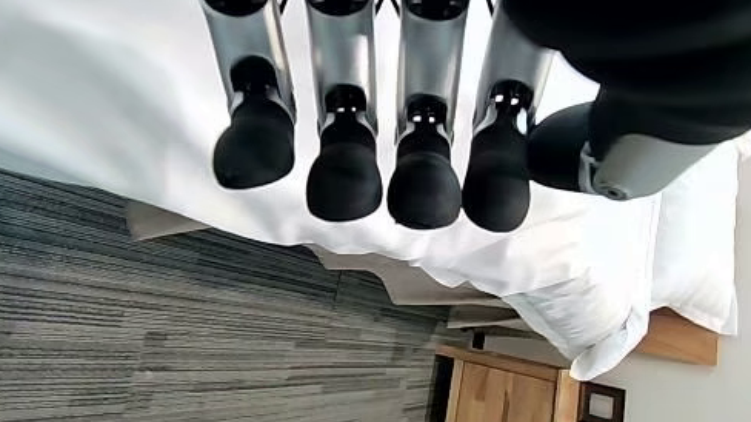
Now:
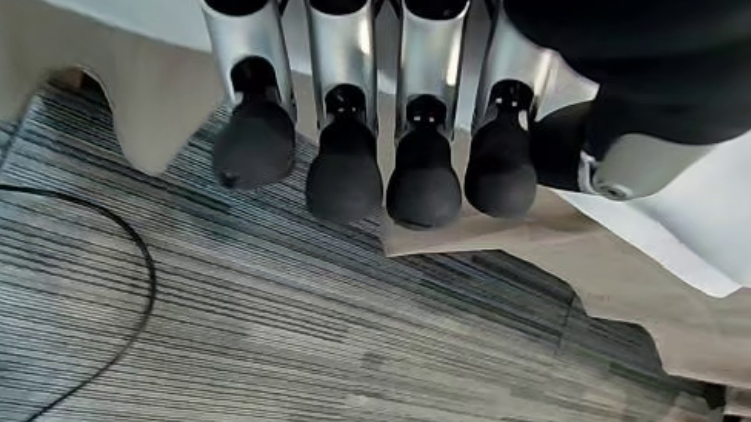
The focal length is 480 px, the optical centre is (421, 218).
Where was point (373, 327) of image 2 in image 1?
[152, 308]
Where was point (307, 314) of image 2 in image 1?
[76, 305]
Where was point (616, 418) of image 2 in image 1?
[389, 350]
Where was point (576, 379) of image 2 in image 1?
[352, 325]
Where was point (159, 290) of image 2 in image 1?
out of view
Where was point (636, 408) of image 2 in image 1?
[404, 340]
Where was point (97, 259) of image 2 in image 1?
out of view
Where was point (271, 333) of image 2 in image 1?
[38, 327]
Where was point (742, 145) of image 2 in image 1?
hidden
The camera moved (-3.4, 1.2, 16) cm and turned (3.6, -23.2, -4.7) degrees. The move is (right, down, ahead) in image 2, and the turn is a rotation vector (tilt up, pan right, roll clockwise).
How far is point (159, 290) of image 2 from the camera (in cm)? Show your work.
In image 1: out of view, so can't triangulate
Depth ≈ 52.8 cm
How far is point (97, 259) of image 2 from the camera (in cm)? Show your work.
In image 1: out of view, so can't triangulate
Depth ≈ 49.0 cm
